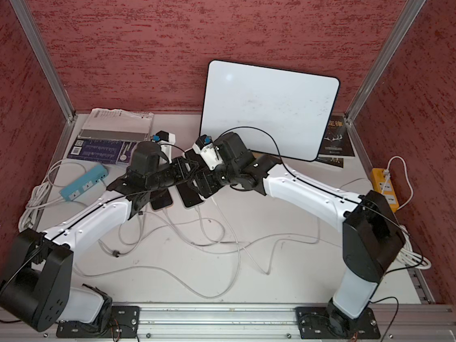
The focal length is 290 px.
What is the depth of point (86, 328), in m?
0.689
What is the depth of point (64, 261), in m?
0.428
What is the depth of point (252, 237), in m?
0.894
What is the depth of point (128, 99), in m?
1.219
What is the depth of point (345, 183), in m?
1.022
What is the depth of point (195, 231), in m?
0.912
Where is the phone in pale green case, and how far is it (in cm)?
(193, 198), 82.2 cm
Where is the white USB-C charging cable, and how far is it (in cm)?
(240, 259), 81.5 cm
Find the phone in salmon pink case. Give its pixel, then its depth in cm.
(158, 203), 96.4 cm
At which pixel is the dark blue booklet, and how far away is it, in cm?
(98, 151), 107.6 cm
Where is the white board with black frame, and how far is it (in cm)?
(285, 113), 97.0 cm
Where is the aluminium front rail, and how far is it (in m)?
(28, 324), 0.423 m
